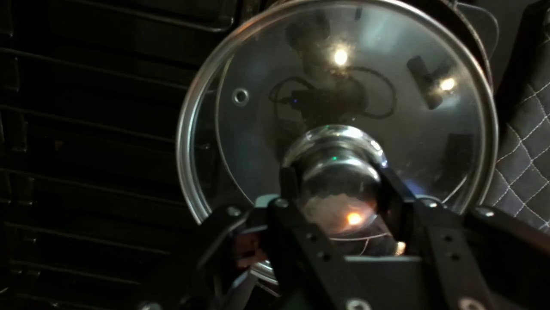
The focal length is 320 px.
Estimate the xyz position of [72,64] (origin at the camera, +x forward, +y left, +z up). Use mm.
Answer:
(263, 171, 76)

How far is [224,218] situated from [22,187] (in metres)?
0.348

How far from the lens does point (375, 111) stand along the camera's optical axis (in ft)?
0.597

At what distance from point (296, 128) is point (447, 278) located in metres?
0.124

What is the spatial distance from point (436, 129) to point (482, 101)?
0.027 meters

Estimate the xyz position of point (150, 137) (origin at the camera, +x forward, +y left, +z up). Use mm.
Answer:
(287, 116, 17)

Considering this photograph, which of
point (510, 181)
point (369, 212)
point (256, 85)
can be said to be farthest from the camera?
point (510, 181)

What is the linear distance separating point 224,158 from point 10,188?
11.73 inches

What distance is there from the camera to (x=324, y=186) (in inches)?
5.97

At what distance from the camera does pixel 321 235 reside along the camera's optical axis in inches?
3.83

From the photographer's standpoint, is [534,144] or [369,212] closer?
[369,212]

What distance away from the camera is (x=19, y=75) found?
0.298 meters

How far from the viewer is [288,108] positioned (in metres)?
0.184

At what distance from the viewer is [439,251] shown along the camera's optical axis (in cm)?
9.0

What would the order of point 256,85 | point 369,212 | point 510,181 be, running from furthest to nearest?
point 510,181 → point 256,85 → point 369,212

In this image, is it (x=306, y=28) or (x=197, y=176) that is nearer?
(x=306, y=28)

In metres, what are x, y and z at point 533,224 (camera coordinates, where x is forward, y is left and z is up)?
(0.346, -0.280, -0.074)

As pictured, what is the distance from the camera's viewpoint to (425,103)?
0.181m

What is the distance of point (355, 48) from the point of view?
17.0cm

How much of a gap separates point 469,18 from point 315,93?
18.3 centimetres

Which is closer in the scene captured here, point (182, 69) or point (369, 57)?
point (369, 57)

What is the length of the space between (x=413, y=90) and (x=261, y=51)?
8.8 centimetres

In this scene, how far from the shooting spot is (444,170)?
0.195 metres
